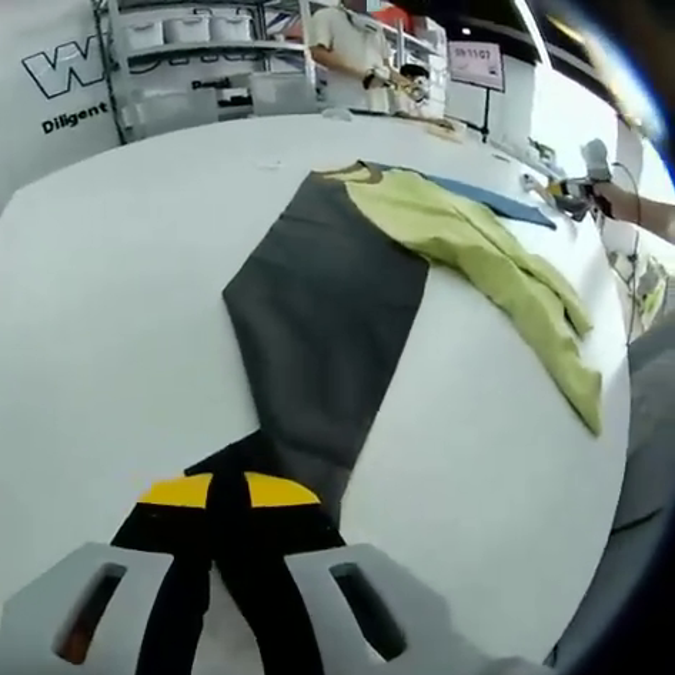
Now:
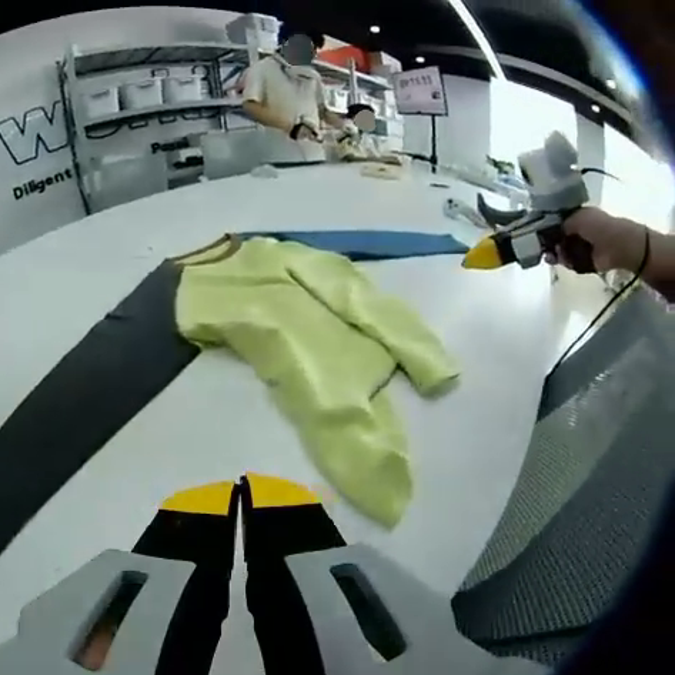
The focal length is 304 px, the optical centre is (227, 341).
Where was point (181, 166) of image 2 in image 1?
[226, 104]
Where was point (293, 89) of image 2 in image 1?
[359, 39]
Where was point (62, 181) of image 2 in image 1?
[96, 115]
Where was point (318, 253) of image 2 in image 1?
[460, 197]
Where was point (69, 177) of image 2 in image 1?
[104, 111]
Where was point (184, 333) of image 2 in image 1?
[408, 244]
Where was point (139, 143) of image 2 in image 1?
[179, 80]
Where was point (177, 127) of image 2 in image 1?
[218, 67]
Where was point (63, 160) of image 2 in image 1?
[98, 94]
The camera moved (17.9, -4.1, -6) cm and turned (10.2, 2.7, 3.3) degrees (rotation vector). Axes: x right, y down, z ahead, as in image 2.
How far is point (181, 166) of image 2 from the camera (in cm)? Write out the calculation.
In image 1: (226, 104)
Lens distortion: too large to triangulate
Estimated depth ~ 214.9 cm
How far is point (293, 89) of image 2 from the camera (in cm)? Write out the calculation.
In image 1: (359, 39)
Lens distortion: too large to triangulate
Estimated depth ~ 110.6 cm
